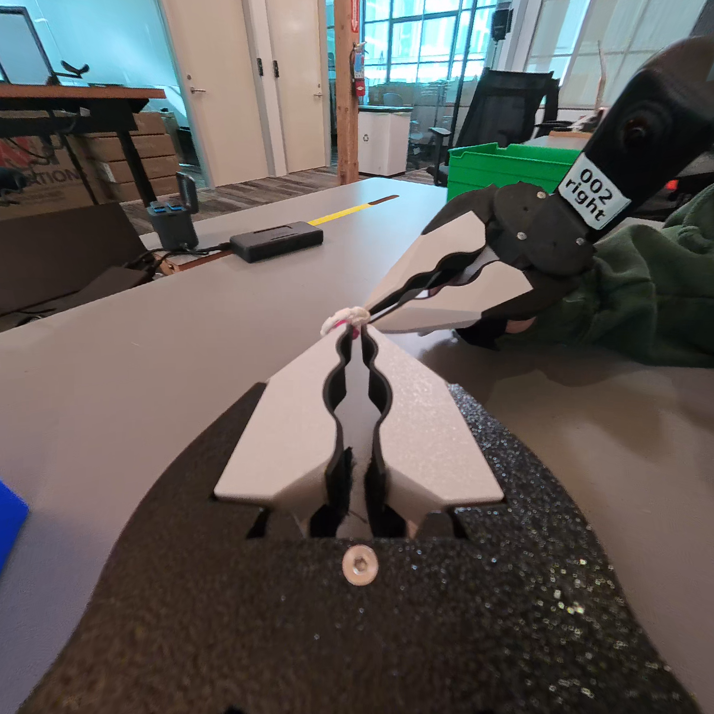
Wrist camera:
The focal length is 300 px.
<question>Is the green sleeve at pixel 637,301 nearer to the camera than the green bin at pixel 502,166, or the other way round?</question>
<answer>green sleeve</answer>
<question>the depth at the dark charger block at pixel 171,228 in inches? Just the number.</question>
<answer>16.1</answer>
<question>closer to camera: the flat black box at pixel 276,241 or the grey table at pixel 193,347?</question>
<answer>grey table</answer>
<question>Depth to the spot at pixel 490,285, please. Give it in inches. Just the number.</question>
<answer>6.9</answer>
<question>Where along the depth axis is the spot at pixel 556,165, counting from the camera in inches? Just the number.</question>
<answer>18.6</answer>
